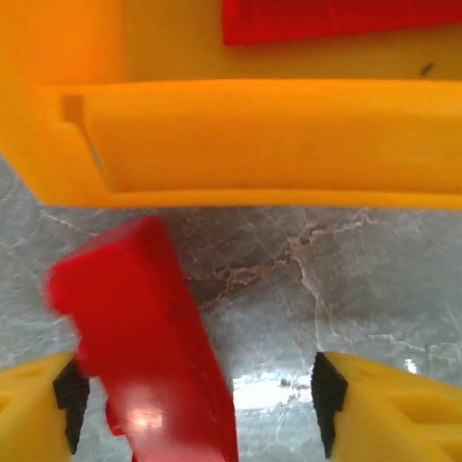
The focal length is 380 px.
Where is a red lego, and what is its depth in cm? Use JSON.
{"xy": [348, 18], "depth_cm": 7.9}
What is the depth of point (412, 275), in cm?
10.4
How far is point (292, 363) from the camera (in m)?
0.111
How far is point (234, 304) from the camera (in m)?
0.108
